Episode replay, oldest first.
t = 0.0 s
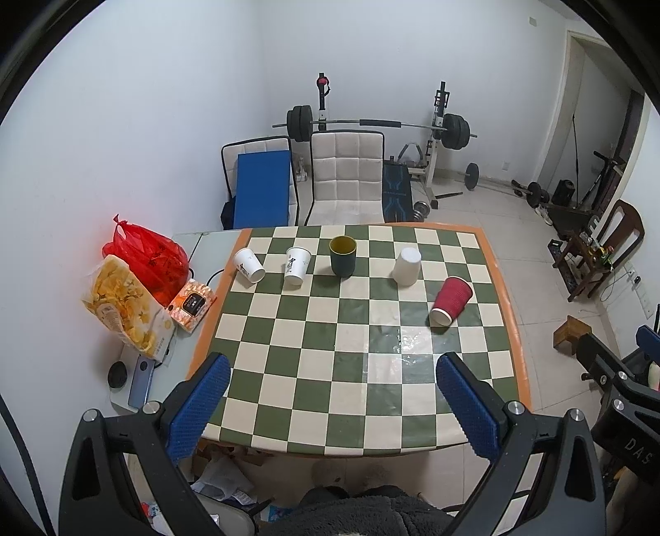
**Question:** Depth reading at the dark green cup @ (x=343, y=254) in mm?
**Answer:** About 624mm

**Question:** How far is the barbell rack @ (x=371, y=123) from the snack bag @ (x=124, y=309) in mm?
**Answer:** About 1998mm

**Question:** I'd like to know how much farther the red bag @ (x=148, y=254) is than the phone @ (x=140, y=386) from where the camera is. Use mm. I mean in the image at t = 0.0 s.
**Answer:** About 82mm

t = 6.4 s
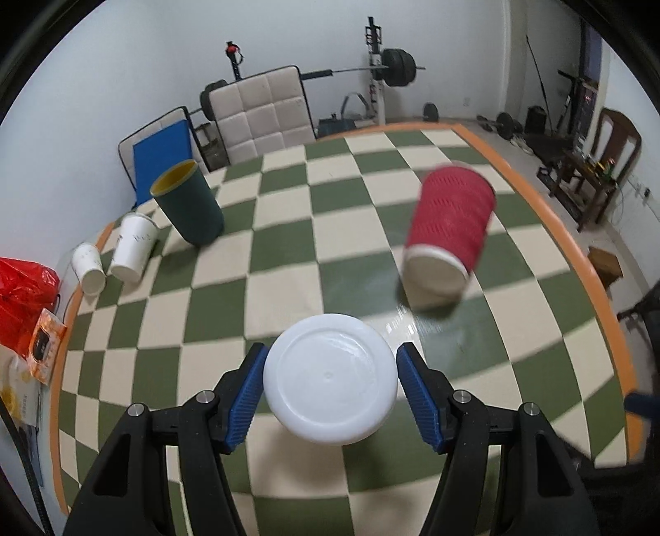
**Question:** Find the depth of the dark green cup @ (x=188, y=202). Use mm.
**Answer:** About 253mm

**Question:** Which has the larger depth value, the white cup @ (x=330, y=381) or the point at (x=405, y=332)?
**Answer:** The point at (x=405, y=332)

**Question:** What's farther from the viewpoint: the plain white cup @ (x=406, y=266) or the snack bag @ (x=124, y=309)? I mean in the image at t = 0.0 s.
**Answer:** The plain white cup

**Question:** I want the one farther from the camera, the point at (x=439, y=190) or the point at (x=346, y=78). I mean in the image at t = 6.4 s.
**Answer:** The point at (x=346, y=78)

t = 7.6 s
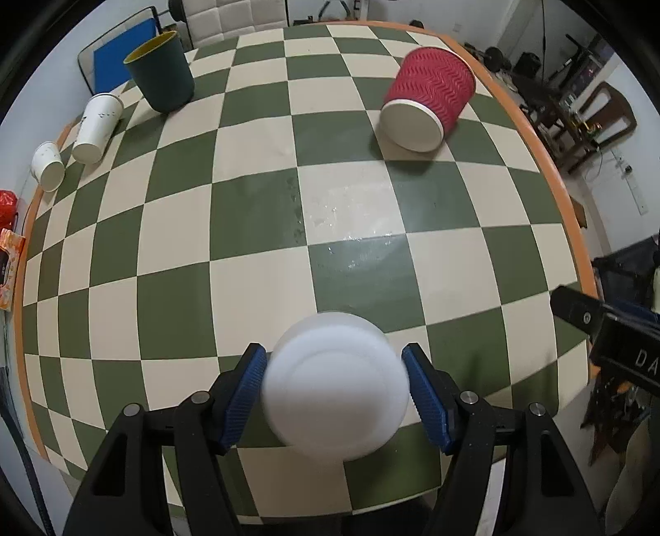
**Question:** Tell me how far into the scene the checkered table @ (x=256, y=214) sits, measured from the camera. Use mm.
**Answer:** About 194mm

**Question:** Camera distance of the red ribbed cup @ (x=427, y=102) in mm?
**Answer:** About 157mm

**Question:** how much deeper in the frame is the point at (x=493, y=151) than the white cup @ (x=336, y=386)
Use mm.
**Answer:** About 141mm

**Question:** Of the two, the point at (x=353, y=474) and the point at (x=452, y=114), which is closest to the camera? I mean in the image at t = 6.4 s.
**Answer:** The point at (x=353, y=474)

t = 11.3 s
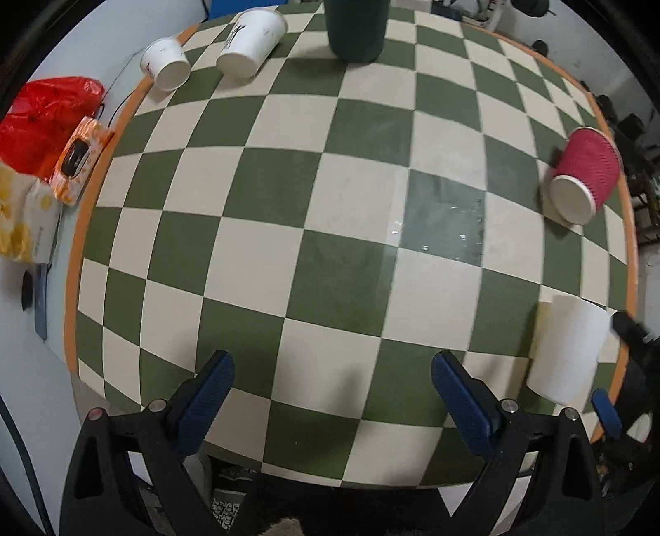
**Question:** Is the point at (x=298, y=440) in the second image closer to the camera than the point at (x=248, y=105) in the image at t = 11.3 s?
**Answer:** Yes

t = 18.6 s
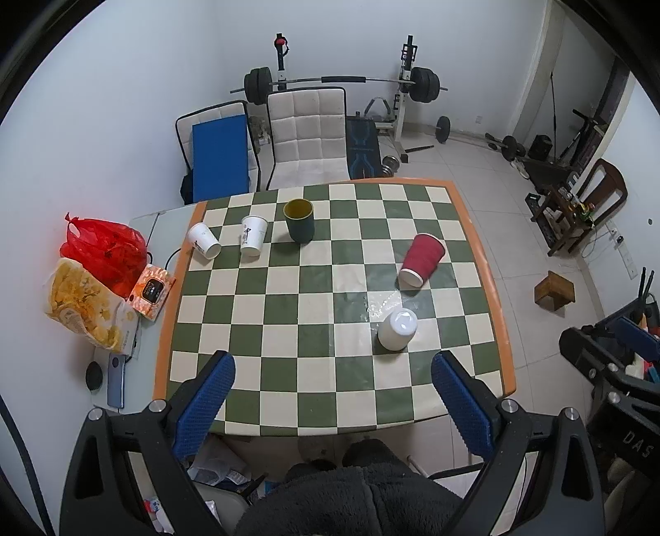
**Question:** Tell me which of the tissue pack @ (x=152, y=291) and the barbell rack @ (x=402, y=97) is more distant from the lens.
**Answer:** The barbell rack

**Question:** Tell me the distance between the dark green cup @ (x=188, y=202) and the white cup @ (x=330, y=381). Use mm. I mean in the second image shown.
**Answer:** About 266mm

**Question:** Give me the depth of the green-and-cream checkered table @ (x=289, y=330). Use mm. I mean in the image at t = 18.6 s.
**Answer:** About 541mm

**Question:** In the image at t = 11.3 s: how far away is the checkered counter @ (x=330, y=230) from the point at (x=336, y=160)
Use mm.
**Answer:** About 66mm

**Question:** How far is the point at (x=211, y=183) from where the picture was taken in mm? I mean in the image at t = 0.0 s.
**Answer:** About 1142mm

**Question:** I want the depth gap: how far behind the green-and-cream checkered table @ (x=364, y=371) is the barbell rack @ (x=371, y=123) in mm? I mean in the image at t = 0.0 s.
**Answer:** About 1177mm

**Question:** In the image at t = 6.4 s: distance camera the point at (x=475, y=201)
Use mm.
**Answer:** About 193mm

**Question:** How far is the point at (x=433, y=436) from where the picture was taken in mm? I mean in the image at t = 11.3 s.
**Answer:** About 187mm

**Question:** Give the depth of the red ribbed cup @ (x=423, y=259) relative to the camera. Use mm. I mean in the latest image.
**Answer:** About 544mm

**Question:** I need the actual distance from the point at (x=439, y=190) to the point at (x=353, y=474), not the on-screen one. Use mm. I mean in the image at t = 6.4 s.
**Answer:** About 249mm

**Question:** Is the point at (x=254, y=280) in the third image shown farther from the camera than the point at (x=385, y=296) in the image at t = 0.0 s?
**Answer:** No

